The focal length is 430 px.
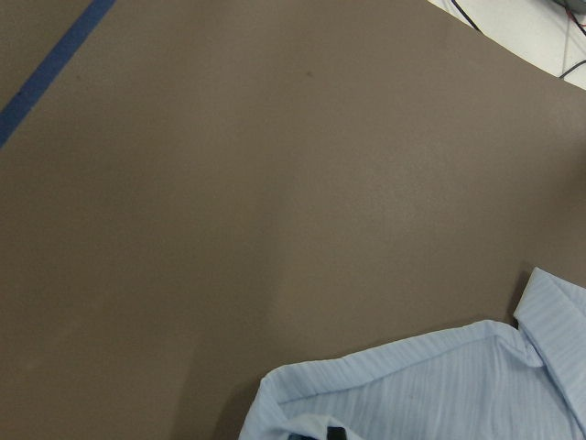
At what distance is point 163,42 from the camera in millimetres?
239

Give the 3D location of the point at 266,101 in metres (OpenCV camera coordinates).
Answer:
(-0.015, -0.071, 0.249)

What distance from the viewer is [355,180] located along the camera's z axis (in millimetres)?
252

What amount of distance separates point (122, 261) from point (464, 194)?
0.21m

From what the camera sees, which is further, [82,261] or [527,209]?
[527,209]

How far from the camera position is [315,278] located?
8.87 inches

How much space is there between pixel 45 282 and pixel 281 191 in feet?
0.40

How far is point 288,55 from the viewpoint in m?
0.26

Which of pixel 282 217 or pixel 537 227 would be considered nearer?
pixel 282 217

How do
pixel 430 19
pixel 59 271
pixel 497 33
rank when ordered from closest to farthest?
pixel 59 271
pixel 430 19
pixel 497 33

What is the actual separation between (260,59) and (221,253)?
0.12 m

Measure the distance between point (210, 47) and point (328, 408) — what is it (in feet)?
0.68

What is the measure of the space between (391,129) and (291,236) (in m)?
0.10

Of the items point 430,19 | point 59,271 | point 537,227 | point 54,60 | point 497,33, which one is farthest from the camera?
point 497,33

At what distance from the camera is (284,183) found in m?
0.24

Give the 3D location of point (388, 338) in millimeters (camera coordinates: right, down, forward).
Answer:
(51, 62, 228)

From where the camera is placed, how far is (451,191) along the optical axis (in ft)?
0.89

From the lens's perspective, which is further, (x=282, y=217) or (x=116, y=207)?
(x=282, y=217)

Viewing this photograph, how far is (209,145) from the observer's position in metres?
0.23

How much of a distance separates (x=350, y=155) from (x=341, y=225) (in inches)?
1.78

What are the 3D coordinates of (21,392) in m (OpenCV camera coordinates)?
(-0.110, 0.069, 0.171)

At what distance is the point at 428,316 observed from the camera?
239 millimetres

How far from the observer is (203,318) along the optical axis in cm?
20.1
